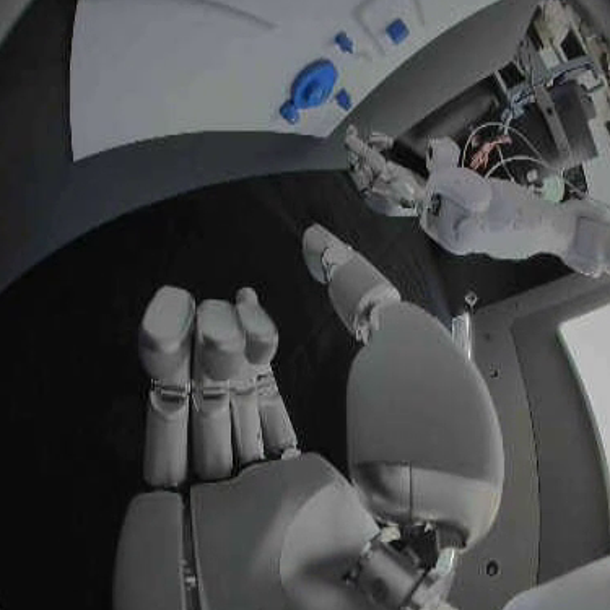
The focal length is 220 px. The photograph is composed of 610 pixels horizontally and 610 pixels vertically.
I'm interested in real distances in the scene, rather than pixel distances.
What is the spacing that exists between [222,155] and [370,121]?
36.6 centimetres

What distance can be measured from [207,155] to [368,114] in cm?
35.2

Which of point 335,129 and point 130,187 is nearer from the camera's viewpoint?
point 130,187

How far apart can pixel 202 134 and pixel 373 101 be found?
1.092 ft

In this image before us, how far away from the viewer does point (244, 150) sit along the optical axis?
0.936ft

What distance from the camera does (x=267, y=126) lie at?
0.259m

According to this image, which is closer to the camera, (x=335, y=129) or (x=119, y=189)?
(x=119, y=189)

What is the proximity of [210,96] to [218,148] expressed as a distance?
0.084m

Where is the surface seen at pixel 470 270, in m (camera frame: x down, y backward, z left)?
(-0.445, -2.672, -2.401)

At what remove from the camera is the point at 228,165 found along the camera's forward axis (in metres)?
0.291

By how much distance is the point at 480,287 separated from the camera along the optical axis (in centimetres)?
268.4

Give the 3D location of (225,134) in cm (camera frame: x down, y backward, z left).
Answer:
(-16.6, -22.7, 9.3)

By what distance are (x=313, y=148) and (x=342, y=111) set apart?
0.350 feet

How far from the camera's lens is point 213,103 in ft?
0.565

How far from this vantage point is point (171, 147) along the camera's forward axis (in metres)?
0.186

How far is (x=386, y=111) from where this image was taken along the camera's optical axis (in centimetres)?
42.5

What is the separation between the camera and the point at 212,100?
0.167 m

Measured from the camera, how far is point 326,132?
0.379 metres

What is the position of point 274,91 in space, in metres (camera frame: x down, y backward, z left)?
(-0.194, -0.207, 0.033)

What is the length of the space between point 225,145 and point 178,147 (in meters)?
0.069
